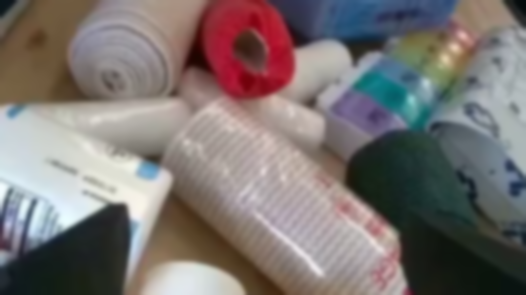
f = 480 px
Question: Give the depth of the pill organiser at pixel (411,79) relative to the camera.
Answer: about 309 mm

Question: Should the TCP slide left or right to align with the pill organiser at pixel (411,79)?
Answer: right

